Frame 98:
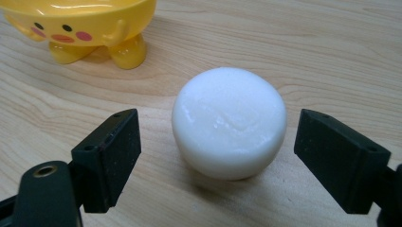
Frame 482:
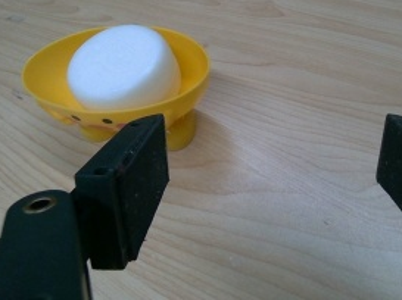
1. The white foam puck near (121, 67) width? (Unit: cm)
6.5 cm
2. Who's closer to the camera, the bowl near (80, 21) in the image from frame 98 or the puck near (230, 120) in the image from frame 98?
the puck
